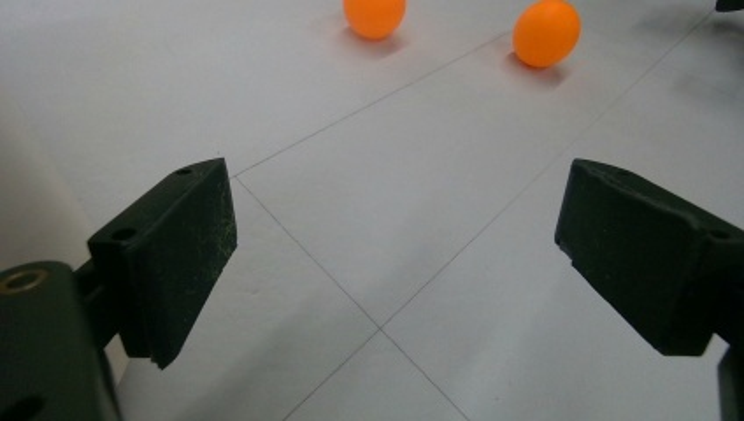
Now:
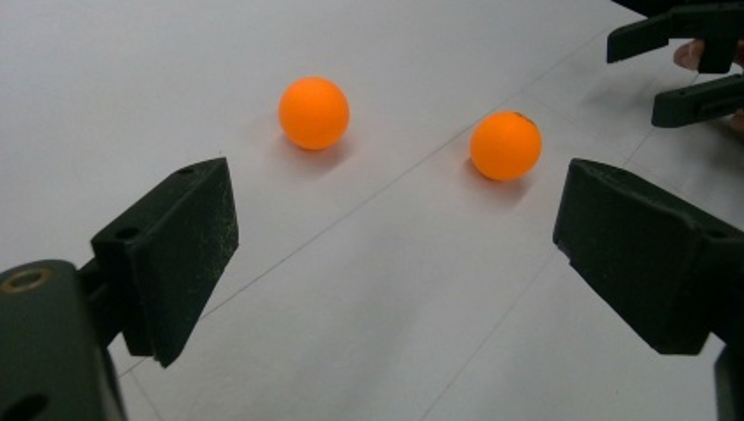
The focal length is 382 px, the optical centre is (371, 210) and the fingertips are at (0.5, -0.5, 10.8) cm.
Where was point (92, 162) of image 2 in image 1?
[181, 42]
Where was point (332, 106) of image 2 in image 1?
out of view
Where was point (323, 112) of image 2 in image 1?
[382, 6]
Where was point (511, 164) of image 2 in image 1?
[550, 49]
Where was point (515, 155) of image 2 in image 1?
[554, 41]
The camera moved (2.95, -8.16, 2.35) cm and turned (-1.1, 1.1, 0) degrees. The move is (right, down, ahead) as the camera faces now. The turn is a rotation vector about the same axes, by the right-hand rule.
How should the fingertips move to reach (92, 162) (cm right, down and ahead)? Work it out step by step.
Match in image 1: (181, 42)
Lens distortion: small
With the camera's turn undone = (181, 42) rotated by (1.1, -1.1, 0) degrees = (170, 31)
Disparity in y = 31 - 162 = -131 px
Pixels from centre = 31 - 210 = -179 px
Depth = (focal length * move down - pixels from centre * move ahead) / disparity = (382 * (-8.16) - (-179) * 2.35) / (-131) = (-3117.12 - (-420.65)) / (-131) = -2696.47 / (-131) = 20.6 cm
Right of the camera ~ -15.3 cm
Down from the camera ~ -2.7 cm
From the fingertips = (right, down, depth) - fingertips = (-15.3, -2.7, 20.6) - (0.5, -0.5, 10.8) = (-15.8, -2.2, 9.8) cm
Between the fingers? no
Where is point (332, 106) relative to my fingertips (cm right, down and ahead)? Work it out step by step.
Match in image 1: out of view, so can't triangulate
Depth ~ 20.5 cm
Right of the camera = (x - centre x) * depth / focal length = (332 - 371) * 20.5 / 382 = -2.1 cm
Down from the camera = (y - centre y) * depth / focal length = (106 - 210) * 20.5 / 382 = -5.6 cm
From the fingertips = (right, down, depth) - fingertips = (-2.1, -5.6, 20.5) - (0.5, -0.5, 10.8) = (-2.6, -5.1, 9.7) cm
Between the fingers? no
